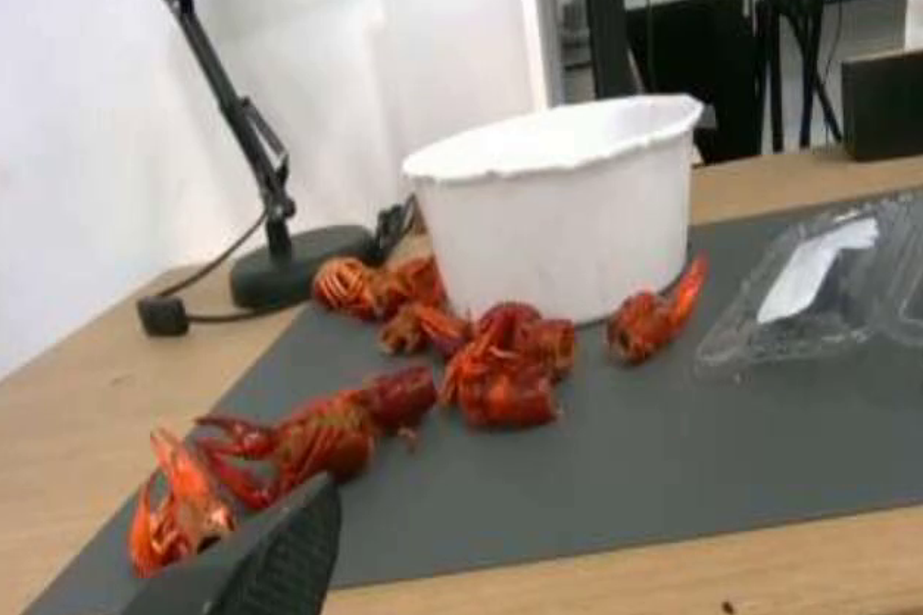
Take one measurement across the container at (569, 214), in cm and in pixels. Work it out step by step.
Actual size ≈ 17.9 cm
Opposite edges: (433, 245), (687, 189)
Apparent size = sqrt((687 - 433)^2 + (245 - 189)^2) = 260 px
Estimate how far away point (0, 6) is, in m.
0.789
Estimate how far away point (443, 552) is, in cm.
31.4
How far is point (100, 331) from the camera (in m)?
0.711
